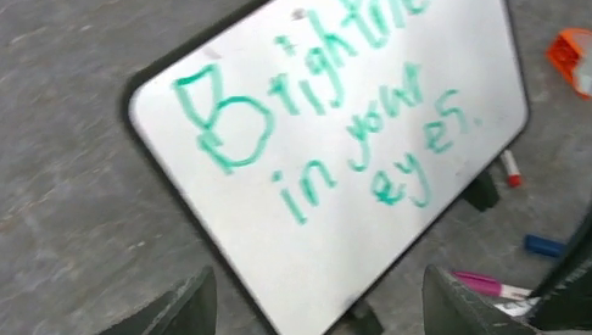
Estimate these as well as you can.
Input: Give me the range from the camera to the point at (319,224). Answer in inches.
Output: 13.2 in
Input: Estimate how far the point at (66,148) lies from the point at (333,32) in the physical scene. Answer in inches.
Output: 9.8 in
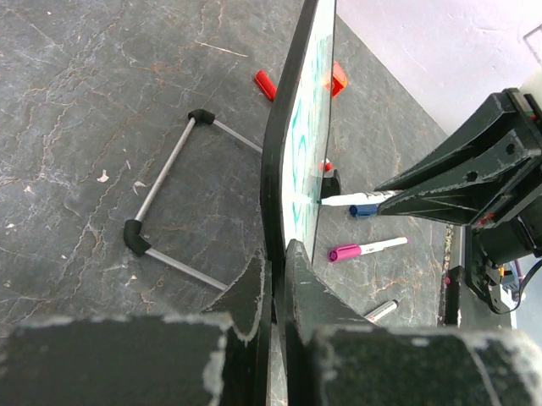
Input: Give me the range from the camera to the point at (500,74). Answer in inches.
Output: 26.2 in
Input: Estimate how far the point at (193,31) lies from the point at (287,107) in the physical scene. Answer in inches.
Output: 13.4 in
